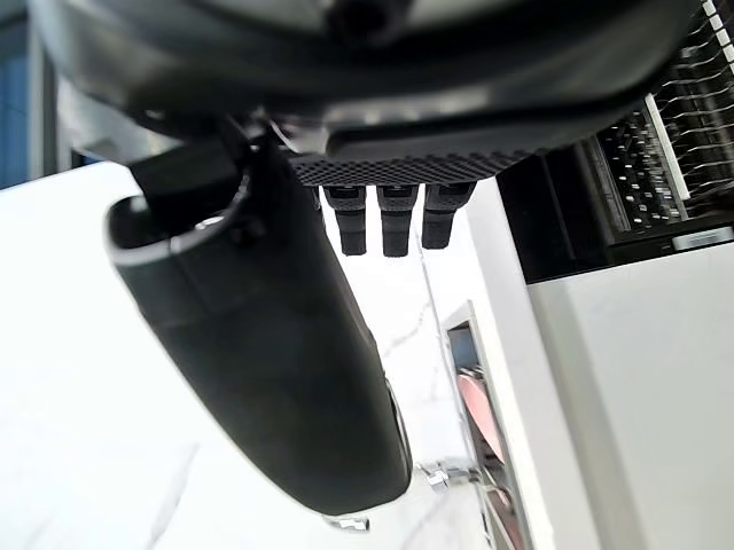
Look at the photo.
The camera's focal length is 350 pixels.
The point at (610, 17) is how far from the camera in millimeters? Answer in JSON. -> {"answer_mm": 40}
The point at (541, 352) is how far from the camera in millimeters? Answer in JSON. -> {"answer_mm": 315}
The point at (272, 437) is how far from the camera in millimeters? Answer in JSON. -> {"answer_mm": 64}
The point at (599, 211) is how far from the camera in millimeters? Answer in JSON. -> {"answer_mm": 369}
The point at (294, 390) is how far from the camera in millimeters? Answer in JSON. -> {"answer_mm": 60}
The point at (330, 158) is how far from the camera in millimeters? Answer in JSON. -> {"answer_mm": 64}
